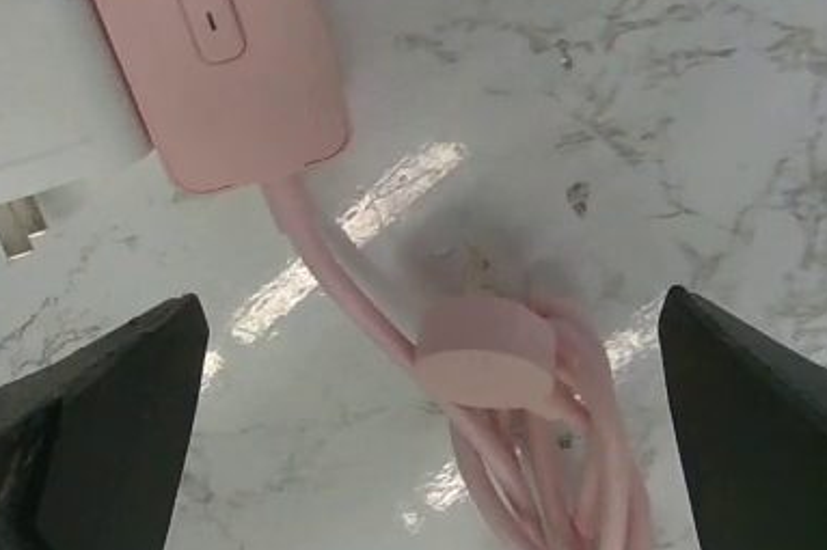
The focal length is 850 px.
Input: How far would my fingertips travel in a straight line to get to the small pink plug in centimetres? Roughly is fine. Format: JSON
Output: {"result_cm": 6}
